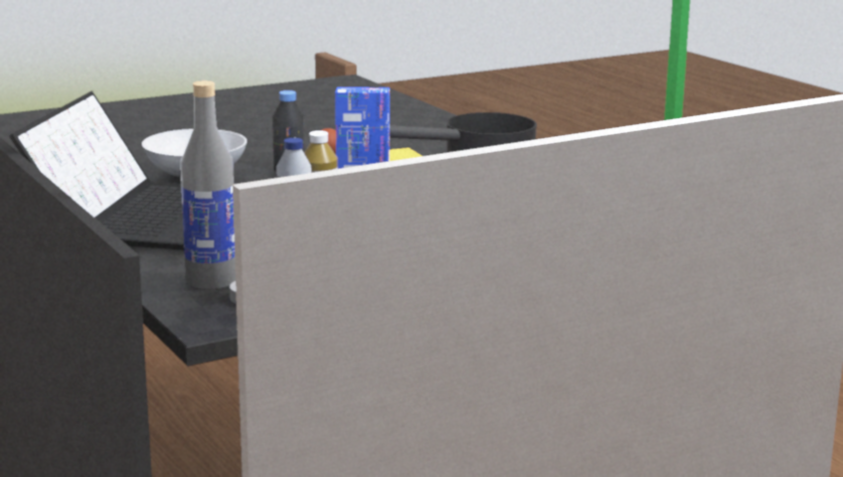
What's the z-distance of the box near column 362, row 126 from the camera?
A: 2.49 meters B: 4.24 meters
A: 2.49 meters
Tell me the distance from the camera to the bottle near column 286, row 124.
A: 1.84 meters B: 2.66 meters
B: 2.66 meters
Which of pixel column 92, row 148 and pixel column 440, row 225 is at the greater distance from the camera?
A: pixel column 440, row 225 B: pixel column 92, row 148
B: pixel column 92, row 148
